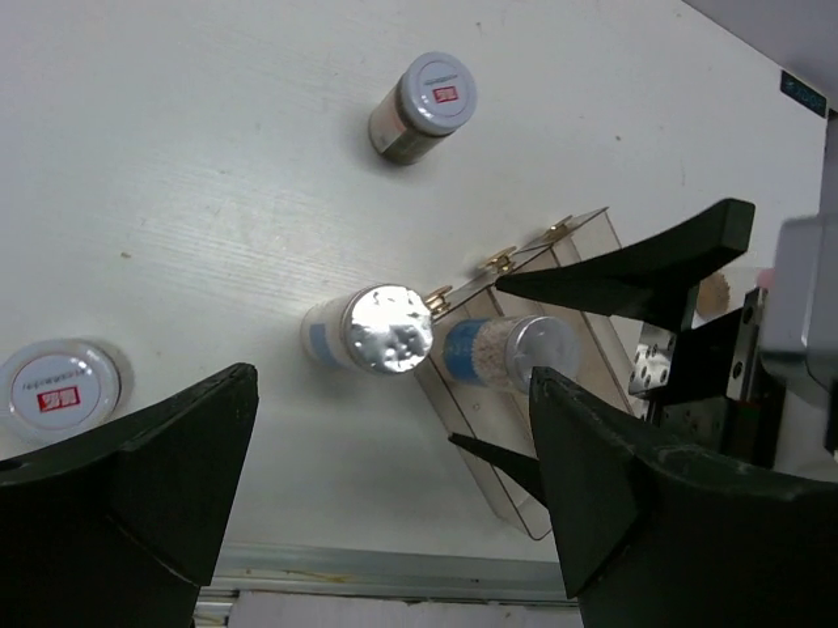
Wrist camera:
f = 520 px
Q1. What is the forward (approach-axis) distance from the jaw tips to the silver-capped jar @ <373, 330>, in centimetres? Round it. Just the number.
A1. 11

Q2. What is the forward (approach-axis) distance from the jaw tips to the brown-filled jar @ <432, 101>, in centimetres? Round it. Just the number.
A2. 30

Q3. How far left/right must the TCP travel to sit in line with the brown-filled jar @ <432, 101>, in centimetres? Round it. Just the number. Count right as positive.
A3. +2

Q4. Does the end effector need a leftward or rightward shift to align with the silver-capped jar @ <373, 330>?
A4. left

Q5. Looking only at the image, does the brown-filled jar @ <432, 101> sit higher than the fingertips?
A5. yes

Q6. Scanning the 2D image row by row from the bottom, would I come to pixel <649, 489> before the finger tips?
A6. yes

